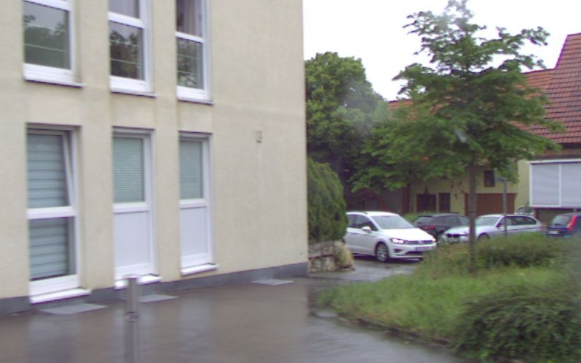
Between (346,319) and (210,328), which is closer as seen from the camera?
(346,319)

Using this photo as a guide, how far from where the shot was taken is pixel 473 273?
35.8 feet

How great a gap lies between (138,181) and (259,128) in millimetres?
3570

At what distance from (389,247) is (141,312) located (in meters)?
13.7

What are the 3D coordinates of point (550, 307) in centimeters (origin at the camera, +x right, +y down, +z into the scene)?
(219, 105, 678)

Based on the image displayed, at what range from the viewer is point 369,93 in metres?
52.0

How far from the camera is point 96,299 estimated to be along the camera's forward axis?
977 cm

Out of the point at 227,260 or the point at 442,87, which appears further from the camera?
the point at 227,260

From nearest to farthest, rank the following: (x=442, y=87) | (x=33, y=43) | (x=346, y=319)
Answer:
(x=346, y=319)
(x=33, y=43)
(x=442, y=87)

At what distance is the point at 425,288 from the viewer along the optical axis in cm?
912

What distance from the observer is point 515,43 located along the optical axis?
12160 mm

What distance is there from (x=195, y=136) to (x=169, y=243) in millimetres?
1976

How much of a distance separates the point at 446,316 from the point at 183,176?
5515 mm

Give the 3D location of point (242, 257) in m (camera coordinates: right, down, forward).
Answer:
(-0.90, 1.34, 13.51)

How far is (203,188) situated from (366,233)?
12.4 meters

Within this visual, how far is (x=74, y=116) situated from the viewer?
965 centimetres

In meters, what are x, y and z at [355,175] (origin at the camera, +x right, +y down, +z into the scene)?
(3.97, -0.30, 48.34)

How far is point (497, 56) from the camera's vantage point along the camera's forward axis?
38.7 feet

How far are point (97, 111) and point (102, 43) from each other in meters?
0.96

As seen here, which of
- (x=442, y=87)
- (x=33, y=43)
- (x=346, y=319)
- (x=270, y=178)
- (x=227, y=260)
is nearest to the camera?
(x=346, y=319)

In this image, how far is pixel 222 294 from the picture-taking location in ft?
36.2

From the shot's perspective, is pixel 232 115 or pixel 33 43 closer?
pixel 33 43

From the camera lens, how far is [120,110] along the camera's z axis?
10499mm
